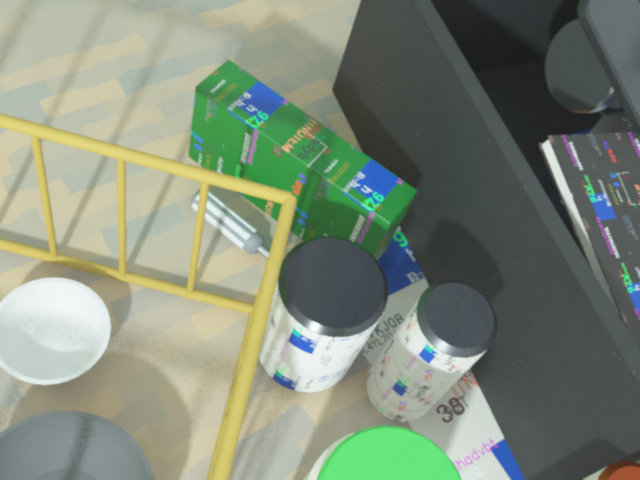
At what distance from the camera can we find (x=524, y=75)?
2.654ft

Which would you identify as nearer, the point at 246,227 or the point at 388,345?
the point at 388,345

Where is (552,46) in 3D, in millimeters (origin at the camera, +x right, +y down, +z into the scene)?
(189, -157, 651)

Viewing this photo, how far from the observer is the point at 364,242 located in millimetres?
608

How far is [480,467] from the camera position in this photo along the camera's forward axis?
0.591 metres

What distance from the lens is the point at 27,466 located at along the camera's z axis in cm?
51.8

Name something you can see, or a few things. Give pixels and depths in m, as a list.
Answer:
- box (294, 161): 0.592 m
- bowl (52, 330): 0.574 m

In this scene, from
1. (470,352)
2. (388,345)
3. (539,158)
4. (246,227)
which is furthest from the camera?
(539,158)

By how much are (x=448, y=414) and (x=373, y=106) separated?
0.858 ft

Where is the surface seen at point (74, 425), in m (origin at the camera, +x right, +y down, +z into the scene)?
(-0.159, 0.120, 0.518)

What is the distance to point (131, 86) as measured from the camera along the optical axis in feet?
2.314

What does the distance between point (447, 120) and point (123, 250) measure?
25.0 cm

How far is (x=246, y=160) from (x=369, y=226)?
115mm

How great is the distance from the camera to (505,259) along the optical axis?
21.66 inches

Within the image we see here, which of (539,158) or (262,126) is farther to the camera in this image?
(539,158)

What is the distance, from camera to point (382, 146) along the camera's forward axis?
2.236 feet

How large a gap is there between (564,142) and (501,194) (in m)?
0.060

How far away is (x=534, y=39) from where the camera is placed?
0.784 metres
